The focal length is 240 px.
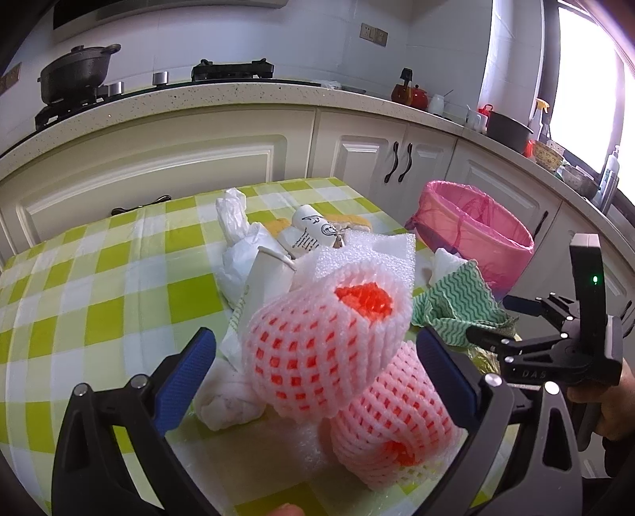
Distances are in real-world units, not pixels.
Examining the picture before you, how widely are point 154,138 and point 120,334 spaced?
0.324 m

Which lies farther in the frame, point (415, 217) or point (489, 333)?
point (415, 217)

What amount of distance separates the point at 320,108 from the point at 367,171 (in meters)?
0.236

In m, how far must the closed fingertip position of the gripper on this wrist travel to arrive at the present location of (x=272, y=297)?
0.046

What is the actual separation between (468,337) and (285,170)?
1.514ft

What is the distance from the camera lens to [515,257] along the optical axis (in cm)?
28.3

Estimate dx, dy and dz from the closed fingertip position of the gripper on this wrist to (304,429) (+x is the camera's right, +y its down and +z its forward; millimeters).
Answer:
(-8, 92, 23)

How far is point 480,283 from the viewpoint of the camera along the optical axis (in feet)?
0.779

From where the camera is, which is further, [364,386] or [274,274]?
[274,274]

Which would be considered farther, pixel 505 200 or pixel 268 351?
pixel 505 200

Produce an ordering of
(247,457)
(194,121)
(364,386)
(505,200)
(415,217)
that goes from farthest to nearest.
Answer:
(505,200) → (415,217) → (194,121) → (247,457) → (364,386)

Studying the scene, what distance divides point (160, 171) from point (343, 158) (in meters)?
0.409

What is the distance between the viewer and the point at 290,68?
0.792 meters

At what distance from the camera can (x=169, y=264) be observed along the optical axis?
26.1 cm

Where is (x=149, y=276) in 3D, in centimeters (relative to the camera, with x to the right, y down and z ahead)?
(-19.7, 1.8, 24.2)

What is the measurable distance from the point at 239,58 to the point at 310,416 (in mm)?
1071

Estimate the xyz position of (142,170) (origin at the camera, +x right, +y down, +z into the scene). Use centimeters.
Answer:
(-31.4, -16.4, 33.7)

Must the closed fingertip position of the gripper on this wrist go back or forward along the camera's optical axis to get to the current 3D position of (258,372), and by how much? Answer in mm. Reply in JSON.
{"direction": "back", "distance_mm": 28}

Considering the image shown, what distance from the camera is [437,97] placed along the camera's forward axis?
81.3cm

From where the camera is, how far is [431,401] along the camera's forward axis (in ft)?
0.362

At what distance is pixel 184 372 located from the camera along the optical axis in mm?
80

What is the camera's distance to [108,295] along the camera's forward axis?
207 millimetres

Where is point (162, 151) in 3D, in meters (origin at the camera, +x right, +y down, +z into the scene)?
(-0.272, -0.195, 0.340)

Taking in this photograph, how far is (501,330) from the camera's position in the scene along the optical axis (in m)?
0.196

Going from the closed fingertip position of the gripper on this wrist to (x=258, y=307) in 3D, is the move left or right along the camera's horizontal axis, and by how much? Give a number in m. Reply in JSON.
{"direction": "left", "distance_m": 0.039}

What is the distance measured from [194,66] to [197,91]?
24.2 centimetres

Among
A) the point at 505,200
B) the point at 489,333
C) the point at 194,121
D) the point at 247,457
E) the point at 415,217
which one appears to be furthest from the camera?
the point at 505,200
